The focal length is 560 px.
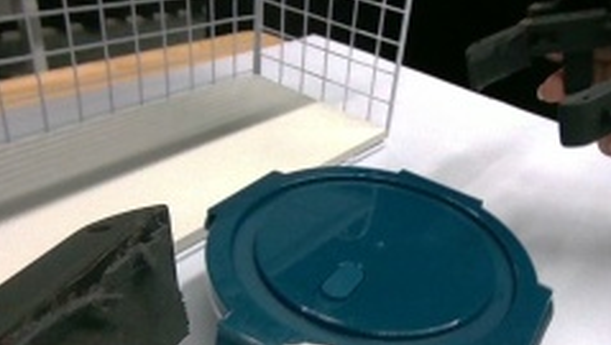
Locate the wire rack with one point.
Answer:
(113, 29)

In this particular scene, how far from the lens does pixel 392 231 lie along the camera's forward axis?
0.254 metres

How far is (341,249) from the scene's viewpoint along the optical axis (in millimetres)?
239

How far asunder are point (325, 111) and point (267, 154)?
0.325ft

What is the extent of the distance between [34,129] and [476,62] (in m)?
0.308

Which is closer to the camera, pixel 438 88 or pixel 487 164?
pixel 487 164

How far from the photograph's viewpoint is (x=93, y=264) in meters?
0.075

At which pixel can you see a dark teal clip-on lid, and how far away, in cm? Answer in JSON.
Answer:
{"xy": [374, 287], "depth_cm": 21.9}

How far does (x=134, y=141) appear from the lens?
42.0 cm

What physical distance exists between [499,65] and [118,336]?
0.926 feet

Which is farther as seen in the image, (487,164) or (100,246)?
(487,164)

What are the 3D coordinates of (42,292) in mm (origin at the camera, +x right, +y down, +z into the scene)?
(-30, 14, 68)

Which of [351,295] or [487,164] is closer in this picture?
[351,295]

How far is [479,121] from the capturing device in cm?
55.2

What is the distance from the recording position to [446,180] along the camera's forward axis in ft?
1.447

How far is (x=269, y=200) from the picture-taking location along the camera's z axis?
10.72 inches

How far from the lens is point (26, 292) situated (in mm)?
68

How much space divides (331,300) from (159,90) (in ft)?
1.117

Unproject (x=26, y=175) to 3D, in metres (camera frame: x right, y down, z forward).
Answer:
(-0.168, 0.003, 0.371)
